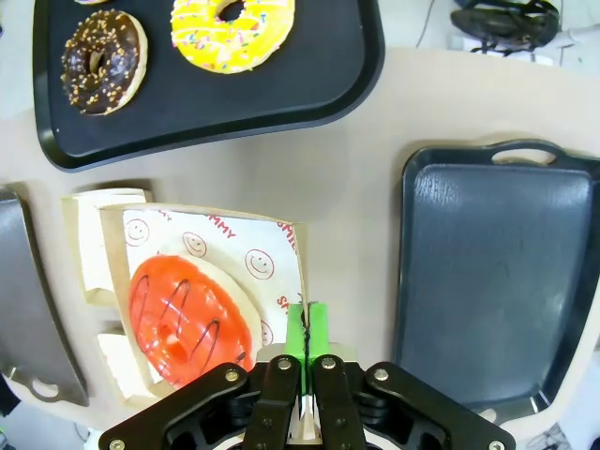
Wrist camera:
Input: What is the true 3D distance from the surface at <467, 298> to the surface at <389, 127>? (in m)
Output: The distance is about 0.214 m.
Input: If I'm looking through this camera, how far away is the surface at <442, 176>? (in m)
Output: Close to 0.326 m.
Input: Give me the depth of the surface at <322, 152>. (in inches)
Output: Roughly 13.1 in from the viewpoint.
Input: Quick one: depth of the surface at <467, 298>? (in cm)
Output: 36.2 cm from the camera.
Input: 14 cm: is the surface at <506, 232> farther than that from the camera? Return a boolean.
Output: true
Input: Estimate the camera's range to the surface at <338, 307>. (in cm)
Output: Maybe 38.2 cm.
